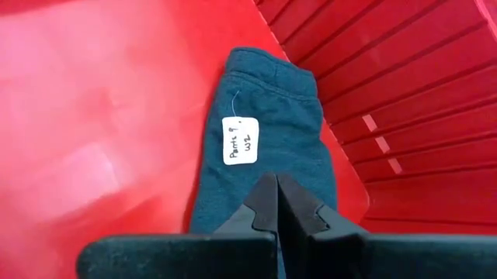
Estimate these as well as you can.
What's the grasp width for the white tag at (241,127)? approximately 3.6 cm
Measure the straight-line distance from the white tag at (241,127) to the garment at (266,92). approximately 5.2 cm
